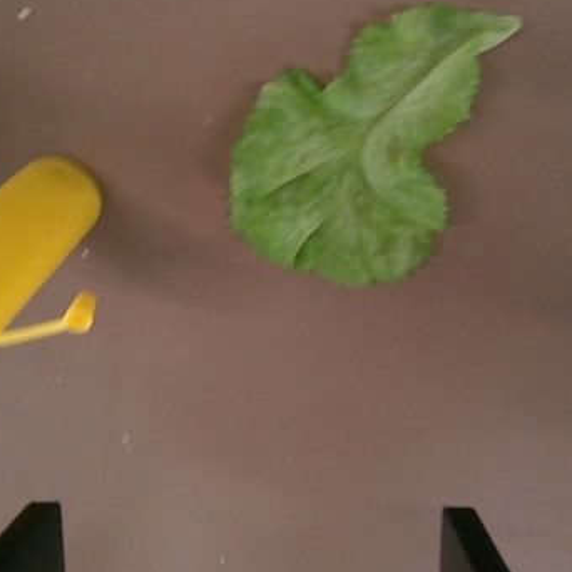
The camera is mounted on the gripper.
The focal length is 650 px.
the leaf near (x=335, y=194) fingertip range: 20.5 cm
